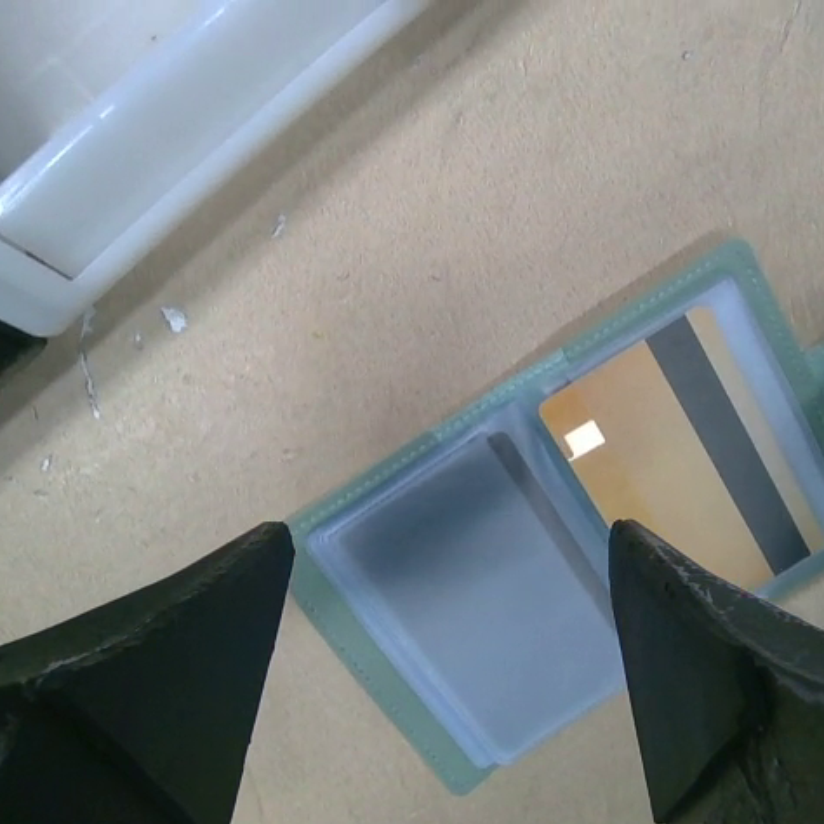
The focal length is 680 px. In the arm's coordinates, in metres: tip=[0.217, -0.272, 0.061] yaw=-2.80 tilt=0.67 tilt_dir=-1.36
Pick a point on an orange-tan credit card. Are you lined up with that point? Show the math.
Orange-tan credit card: at (657, 459)
Going straight down, the gripper lands at: (437, 484)
Offset right in the image ≈ 0.063 m
Offset up in the image ≈ 0.007 m
Image right, in the arm's axes = (cos(yaw), sin(yaw)) = (cos(-2.80), sin(-2.80)) = (-0.942, -0.335)
Image up, in the arm's axes = (-sin(yaw), cos(yaw)) = (0.335, -0.942)
Move = offset right × image right + offset up × image up = 0.063 × (-0.942, -0.335) + 0.007 × (0.335, -0.942) = (-0.057, -0.028) m
New position = tip + move = (0.217, -0.272) + (-0.057, -0.028) = (0.160, -0.300) m
Distance to move = √((-0.057)² + (-0.028)²) = 0.064 m
Lined up (within 0.02 m)? 0.064 ≥ 0.02, so no
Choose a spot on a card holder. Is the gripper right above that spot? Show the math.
Card holder: at (442, 732)
Going straight down, the gripper lands at: (437, 484)
Offset right in the image ≈ 0.001 m
Offset up in the image ≈ -0.080 m
Image right, in the arm's axes = (cos(yaw), sin(yaw)) = (cos(-2.80), sin(-2.80)) = (-0.942, -0.335)
Image up, in the arm's axes = (-sin(yaw), cos(yaw)) = (0.335, -0.942)
Move = offset right × image right + offset up × image up = 0.001 × (-0.942, -0.335) + (-0.080) × (0.335, -0.942) = (-0.028, 0.075) m
New position = tip + move = (0.217, -0.272) + (-0.028, 0.075) = (0.189, -0.197) m
Distance to move = √((-0.028)² + 0.075²) = 0.080 m
Lined up (within 0.02 m)? 0.080 ≥ 0.02, so no
